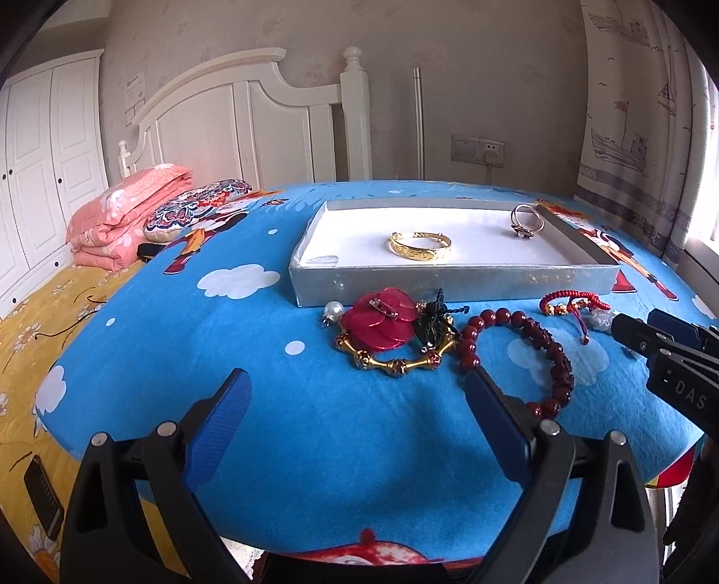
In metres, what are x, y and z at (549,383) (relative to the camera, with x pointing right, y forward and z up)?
(0.111, 0.128, -0.051)

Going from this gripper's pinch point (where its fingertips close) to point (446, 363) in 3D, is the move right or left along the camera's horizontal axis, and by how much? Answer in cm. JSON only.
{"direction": "right", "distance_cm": 5.1}

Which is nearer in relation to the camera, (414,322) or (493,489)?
(493,489)

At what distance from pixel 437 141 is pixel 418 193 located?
0.464 metres

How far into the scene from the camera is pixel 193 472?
0.058 m

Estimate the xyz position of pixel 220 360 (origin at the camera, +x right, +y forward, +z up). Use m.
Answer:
(-0.090, 0.161, -0.042)

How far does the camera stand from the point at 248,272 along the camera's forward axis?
0.837 ft

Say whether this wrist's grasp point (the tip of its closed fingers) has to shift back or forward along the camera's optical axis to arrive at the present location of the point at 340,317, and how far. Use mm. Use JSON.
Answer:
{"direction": "forward", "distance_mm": 51}

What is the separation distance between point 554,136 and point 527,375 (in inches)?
36.24

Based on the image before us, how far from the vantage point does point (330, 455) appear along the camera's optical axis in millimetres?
110

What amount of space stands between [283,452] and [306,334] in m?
0.084

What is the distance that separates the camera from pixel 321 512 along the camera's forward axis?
8.7 cm

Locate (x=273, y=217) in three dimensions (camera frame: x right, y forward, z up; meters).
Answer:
(-0.127, 0.390, 0.117)

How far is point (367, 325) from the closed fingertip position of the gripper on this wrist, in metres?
0.028

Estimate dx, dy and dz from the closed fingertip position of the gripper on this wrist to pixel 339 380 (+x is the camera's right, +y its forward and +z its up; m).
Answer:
(-0.010, 0.017, -0.012)

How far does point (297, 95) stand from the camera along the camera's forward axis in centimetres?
74.9

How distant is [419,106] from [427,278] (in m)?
0.725

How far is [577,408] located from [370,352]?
0.127 metres

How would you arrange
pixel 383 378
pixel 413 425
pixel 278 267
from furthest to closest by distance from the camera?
pixel 278 267
pixel 383 378
pixel 413 425

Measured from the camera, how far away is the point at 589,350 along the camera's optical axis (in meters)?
0.141

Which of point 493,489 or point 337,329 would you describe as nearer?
point 493,489

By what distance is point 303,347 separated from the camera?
17.0cm

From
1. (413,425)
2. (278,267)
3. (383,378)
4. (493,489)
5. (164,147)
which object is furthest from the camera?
(164,147)

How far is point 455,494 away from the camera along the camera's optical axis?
3.50 inches

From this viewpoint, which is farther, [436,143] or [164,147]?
[164,147]

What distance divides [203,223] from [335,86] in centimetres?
65.6

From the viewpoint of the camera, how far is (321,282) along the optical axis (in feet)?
0.619
